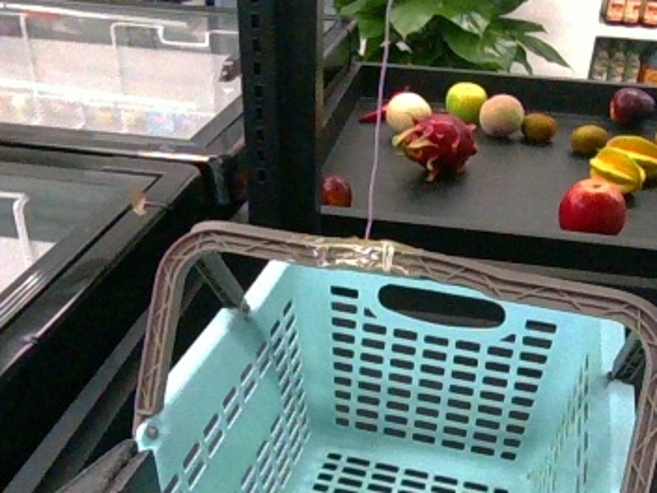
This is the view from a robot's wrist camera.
Input: From the viewpoint of this shot, is point <221, 348> under 70 centimetres away? True or false?
Output: true
Input: From the viewpoint of this shot, is point <277, 309> under 100 centimetres away? True or false?
Output: true
Input: From the viewpoint of this shot, is point <363, 262> under 20 centimetres away? True or false?
Output: false
